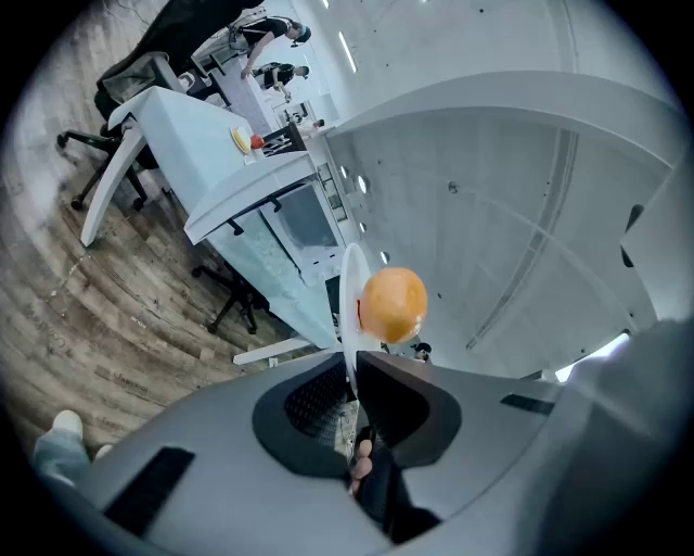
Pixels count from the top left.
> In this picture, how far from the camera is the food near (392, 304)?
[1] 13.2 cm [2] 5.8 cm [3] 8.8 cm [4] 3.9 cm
[1] 13.2 cm
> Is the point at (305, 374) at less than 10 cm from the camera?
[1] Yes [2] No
[1] Yes
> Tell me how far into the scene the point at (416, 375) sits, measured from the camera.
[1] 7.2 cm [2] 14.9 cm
[1] 7.2 cm
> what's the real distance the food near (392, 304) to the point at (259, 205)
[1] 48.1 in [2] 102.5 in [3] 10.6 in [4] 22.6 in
[4] 22.6 in
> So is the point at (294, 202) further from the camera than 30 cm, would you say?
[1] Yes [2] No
[1] Yes
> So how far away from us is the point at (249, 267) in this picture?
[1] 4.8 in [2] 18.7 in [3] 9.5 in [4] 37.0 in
[2] 18.7 in
